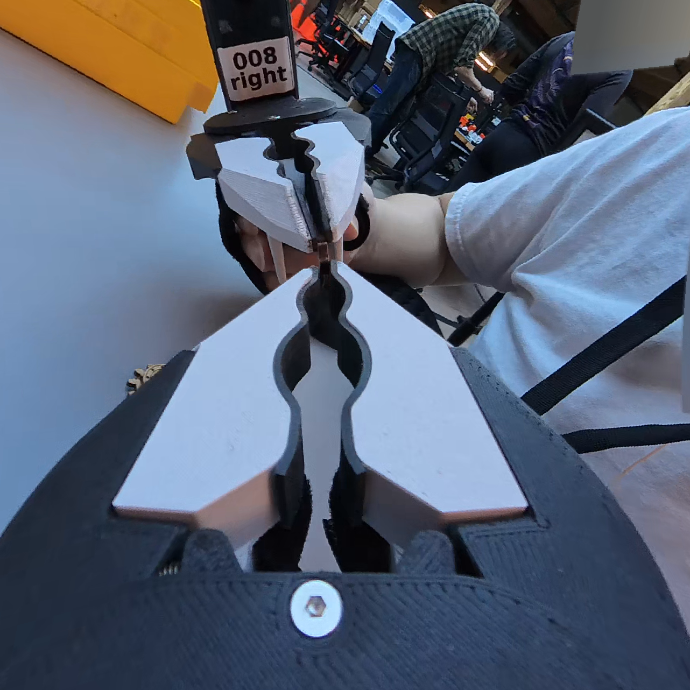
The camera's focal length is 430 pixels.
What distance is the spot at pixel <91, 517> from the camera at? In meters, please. 0.065
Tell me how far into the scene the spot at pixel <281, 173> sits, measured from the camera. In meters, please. 0.160
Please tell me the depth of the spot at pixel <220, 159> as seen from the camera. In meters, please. 0.179
